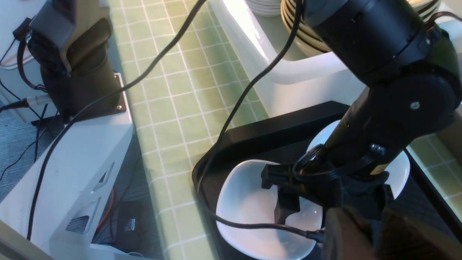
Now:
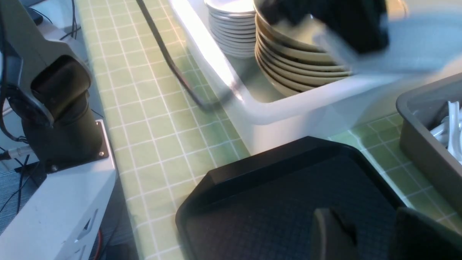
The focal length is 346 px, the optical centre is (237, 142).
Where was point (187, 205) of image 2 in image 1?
[204, 163]
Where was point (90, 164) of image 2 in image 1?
[108, 117]
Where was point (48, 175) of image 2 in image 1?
[66, 125]
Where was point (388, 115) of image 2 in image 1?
hidden
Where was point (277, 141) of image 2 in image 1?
[298, 104]
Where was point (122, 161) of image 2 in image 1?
[140, 116]
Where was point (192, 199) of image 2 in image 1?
[209, 157]
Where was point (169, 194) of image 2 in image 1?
[185, 151]
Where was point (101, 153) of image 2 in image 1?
[118, 107]
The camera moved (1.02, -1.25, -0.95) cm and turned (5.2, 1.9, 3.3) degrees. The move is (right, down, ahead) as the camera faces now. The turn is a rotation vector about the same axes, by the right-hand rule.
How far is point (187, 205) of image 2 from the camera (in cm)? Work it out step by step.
Same point in image 1: (204, 163)
Lens distortion: small
Corrected for the turn = (204, 163) rotated by (-5.2, -1.9, -3.3) degrees = (194, 197)
Parallax in y = 197 - 205 = -8 px, too small to triangulate
Estimated depth ≈ 48.1 cm
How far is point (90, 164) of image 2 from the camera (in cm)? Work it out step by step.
Same point in image 1: (108, 117)
Lens distortion: small
Corrected for the turn = (108, 117) rotated by (-5.2, -1.9, -3.3) degrees = (95, 156)
Parallax in y = 156 - 164 = -8 px, too small to triangulate
Estimated depth ≈ 53.8 cm
